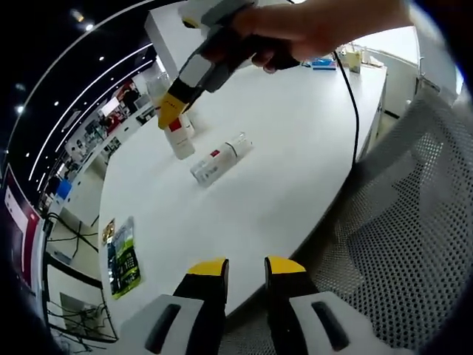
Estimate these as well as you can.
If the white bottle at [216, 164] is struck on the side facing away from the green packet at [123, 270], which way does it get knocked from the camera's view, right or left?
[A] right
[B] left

B

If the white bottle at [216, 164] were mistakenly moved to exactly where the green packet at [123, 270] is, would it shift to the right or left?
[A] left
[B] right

A

